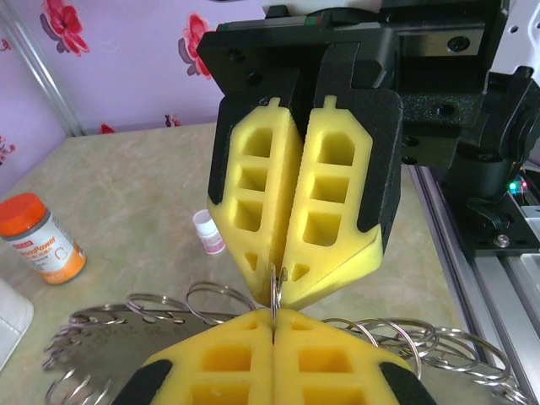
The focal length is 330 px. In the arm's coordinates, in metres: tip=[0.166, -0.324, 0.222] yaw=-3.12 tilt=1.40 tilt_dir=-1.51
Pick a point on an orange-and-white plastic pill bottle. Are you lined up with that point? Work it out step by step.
Orange-and-white plastic pill bottle: pixel (29, 227)
Spot straight below the gripper: (273, 305)
Gap right in the picture: about -0.289 m
Gap up in the picture: about 0.195 m
Picture right, in the arm's axes = (cos(yaw), sin(yaw)) = (cos(-3.12), sin(-3.12)) = (-1.000, -0.022)
Picture up, in the arm's axes = (-sin(yaw), cos(yaw)) = (0.022, -1.000)
Move = gap right * picture right + gap up * picture up = -0.289 * (-1.000, -0.022) + 0.195 * (0.022, -1.000) = (0.293, -0.189) m
Goal = tip + move = (0.166, -0.324) + (0.293, -0.189) = (0.459, -0.513) m
Length of the move = sqrt(0.293^2 + (-0.189)^2) = 0.349 m
Lined up (within 0.02 m)? 0.349 >= 0.02, so no
